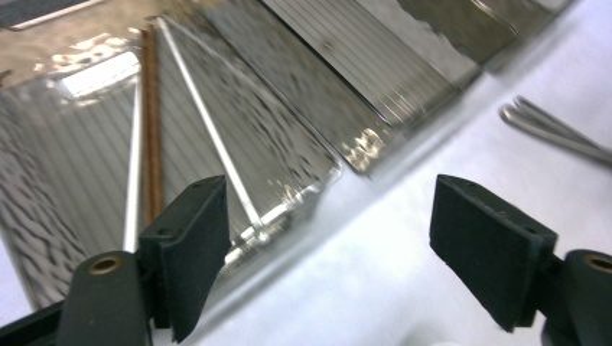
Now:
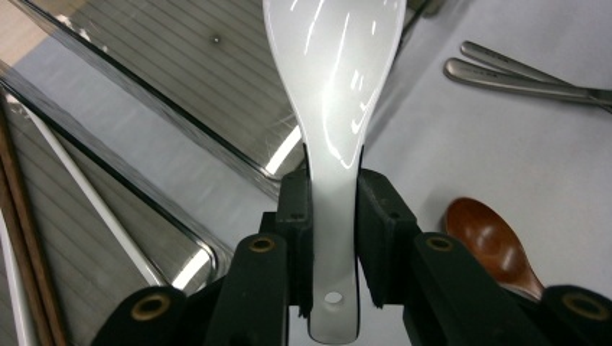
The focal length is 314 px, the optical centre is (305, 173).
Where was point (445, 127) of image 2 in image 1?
[496, 155]
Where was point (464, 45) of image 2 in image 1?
[518, 100]
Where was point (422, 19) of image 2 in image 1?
[485, 73]
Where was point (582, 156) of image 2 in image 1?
[609, 207]
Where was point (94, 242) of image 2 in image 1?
[201, 162]
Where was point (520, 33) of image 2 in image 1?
[563, 104]
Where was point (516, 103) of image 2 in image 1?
[556, 152]
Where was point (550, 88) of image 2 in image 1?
[586, 147]
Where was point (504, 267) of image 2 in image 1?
hidden
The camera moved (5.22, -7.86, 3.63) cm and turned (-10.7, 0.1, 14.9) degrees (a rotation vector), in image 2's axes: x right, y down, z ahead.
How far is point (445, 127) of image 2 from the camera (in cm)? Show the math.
In image 1: (496, 155)
Lens distortion: small
Without the rotation = (496, 155) rotated by (10.7, -0.1, -14.9) degrees = (484, 44)
Parallax in y = 44 − 127 = -83 px
Pixels from centre = 44 − 173 = -129 px
Depth = (focal length × move down − pixels from centre × move ahead) / parallax = (314 × (-7.86) − (-129) × 3.63) / (-83) = (-2468.04 − (-468.27)) / (-83) = -1999.77 / (-83) = 24.1 cm
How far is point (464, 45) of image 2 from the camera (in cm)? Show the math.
In image 1: (518, 100)
Lens distortion: small
Without the rotation = (518, 100) rotated by (10.7, -0.1, -14.9) degrees = (499, -23)
Parallax in y = -23 − 45 = -68 px
Pixels from centre = -23 − 173 = -196 px
Depth = (focal length × move down − pixels from centre × move ahead) / parallax = (314 × (-7.86) − (-196) × 3.63) / (-68) = (-2468.04 − (-711.48)) / (-68) = -1756.56 / (-68) = 25.8 cm
